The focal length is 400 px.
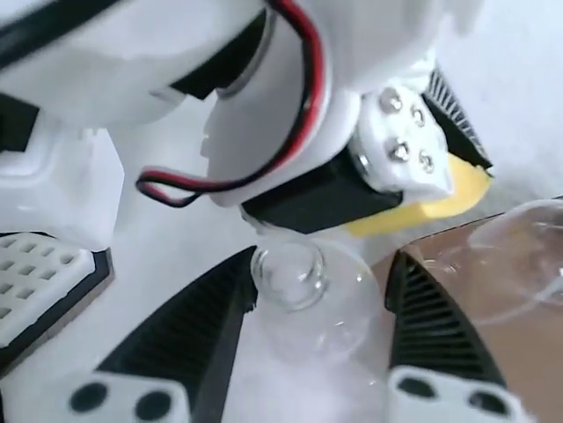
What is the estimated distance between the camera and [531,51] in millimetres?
323

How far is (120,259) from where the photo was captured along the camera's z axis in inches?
7.71

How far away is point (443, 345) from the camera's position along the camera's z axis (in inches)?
3.58

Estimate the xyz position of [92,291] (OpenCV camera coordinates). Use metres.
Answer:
(-0.092, 0.037, 0.187)

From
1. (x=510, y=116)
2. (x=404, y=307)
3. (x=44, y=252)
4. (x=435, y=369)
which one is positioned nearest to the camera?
(x=435, y=369)

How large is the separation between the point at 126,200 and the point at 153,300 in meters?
0.055

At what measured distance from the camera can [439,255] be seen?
22.5cm

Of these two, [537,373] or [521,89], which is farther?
[521,89]

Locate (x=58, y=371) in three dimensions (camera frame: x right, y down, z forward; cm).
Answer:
(-10.0, 6.9, 17.3)

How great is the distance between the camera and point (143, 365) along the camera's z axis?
0.084 m

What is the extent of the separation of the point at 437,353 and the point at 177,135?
0.187m

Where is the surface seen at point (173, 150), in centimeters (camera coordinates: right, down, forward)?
(-6.6, -3.5, 22.5)

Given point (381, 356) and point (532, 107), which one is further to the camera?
point (532, 107)

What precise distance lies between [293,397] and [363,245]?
87 mm

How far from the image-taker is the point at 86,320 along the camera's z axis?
0.599ft

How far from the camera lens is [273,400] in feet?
0.603

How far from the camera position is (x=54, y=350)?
17.6 cm

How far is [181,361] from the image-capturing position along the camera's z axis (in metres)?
0.087

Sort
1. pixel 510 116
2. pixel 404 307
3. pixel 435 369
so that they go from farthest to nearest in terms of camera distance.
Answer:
pixel 510 116 → pixel 404 307 → pixel 435 369

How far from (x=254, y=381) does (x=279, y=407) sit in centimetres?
1.6

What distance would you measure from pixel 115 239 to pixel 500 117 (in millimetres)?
267
